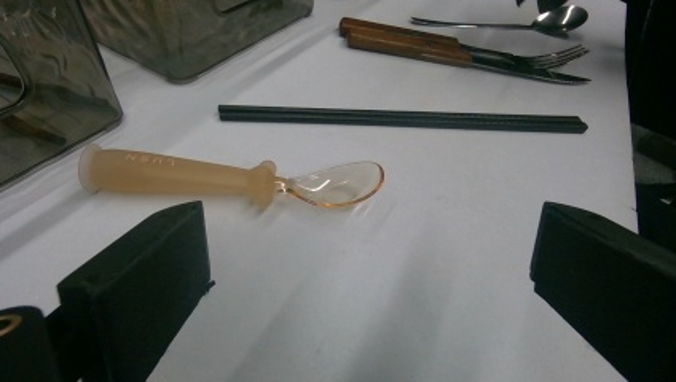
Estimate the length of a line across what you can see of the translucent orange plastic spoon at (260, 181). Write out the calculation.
True span ≈ 13.0 cm
Endpoints: (79, 169), (377, 189)
Span in pixels = sqrt((377 - 79)^2 + (189 - 169)^2) = 299 px
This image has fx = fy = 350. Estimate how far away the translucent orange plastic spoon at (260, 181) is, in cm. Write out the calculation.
Depth = focal length * true span / span in pixels = 350 * 13.0 / 299 = 15.2 cm
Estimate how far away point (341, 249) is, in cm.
14.8
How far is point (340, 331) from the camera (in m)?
0.12
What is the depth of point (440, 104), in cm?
23.0
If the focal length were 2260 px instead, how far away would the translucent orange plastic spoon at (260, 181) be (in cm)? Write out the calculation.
Depth = focal length * true span / span in pixels = 2260 * 13.0 / 299 = 98.3 cm
